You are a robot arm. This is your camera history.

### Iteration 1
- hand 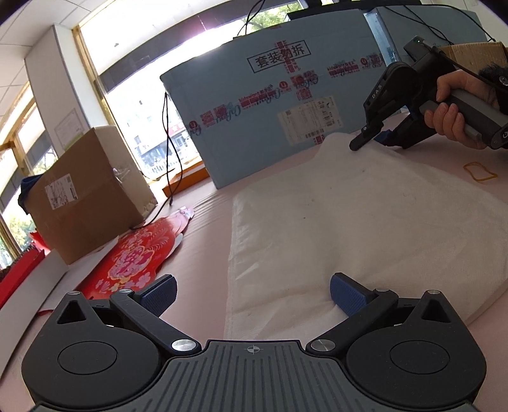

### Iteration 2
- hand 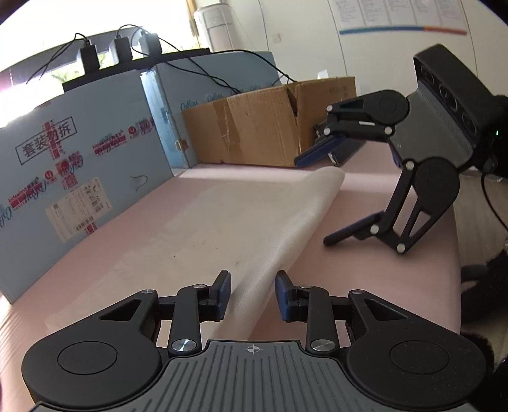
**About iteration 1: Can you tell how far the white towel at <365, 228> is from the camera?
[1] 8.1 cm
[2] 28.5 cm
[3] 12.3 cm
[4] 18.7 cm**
[4] 18.7 cm


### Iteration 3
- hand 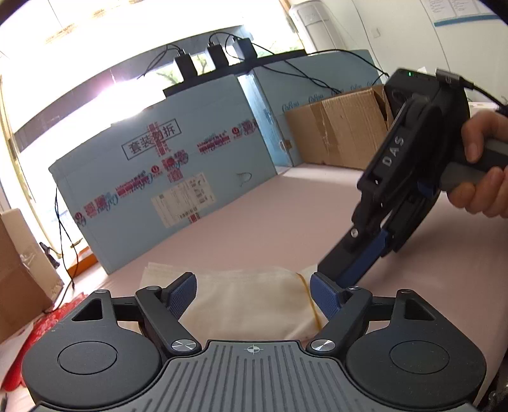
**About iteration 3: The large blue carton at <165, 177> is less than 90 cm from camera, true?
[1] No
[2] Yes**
[2] Yes

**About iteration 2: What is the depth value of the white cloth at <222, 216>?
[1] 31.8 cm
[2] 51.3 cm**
[1] 31.8 cm

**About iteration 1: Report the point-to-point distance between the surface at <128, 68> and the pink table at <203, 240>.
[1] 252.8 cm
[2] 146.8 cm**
[1] 252.8 cm

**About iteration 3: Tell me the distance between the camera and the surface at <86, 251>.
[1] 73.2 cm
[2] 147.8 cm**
[1] 73.2 cm

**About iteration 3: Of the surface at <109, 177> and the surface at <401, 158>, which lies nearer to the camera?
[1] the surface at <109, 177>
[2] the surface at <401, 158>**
[2] the surface at <401, 158>

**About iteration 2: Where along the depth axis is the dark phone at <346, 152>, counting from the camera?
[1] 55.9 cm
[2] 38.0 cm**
[2] 38.0 cm

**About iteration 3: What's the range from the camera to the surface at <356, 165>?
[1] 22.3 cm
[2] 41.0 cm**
[2] 41.0 cm

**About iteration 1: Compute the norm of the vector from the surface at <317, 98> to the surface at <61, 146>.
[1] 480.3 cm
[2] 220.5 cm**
[2] 220.5 cm

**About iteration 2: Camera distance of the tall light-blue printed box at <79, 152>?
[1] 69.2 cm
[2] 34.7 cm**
[2] 34.7 cm

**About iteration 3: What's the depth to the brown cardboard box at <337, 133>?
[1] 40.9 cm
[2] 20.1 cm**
[1] 40.9 cm

